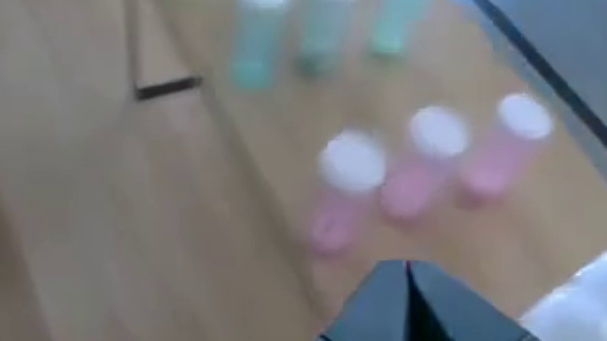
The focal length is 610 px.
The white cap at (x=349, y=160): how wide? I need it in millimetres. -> ~27 millimetres
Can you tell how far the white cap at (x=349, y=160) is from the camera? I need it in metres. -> ~0.247 metres
